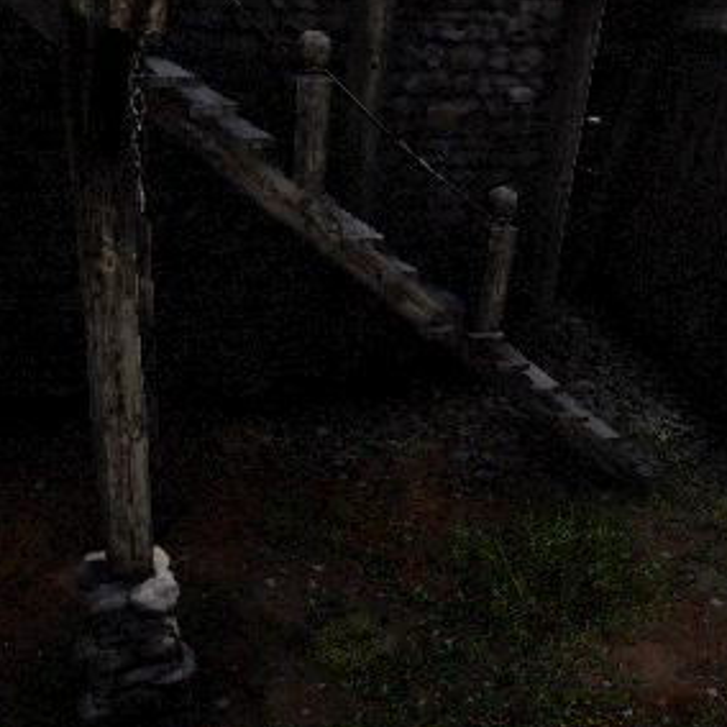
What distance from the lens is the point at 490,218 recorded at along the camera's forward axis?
791cm

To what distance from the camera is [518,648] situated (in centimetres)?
686

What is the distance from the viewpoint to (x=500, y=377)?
849 centimetres

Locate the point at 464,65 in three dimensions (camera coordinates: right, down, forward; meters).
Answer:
(1.08, -3.13, 9.46)

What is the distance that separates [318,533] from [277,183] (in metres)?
3.39

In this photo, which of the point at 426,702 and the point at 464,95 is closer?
the point at 426,702

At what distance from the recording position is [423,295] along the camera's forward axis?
25.7ft

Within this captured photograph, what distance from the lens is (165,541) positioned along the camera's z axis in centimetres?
771

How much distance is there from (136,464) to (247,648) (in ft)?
7.65

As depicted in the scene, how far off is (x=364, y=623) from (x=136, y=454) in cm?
281

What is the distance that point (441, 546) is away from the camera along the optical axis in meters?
8.20

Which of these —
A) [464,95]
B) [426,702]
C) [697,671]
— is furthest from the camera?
[464,95]

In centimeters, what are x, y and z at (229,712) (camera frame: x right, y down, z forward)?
(-102, 266, 585)

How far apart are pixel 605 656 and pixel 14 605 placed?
509 centimetres

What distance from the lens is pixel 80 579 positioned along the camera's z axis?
17.5ft

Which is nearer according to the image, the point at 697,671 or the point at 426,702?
the point at 426,702

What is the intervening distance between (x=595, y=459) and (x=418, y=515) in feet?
7.22

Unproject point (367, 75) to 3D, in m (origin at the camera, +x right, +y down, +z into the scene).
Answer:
(0.02, -2.89, 9.02)

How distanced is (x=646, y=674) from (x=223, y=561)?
12.9 feet

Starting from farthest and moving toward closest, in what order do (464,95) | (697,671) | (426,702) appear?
(464,95) > (697,671) > (426,702)

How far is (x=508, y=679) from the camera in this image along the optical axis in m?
6.48

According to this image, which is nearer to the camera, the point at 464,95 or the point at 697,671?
the point at 697,671

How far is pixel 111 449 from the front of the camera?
486cm
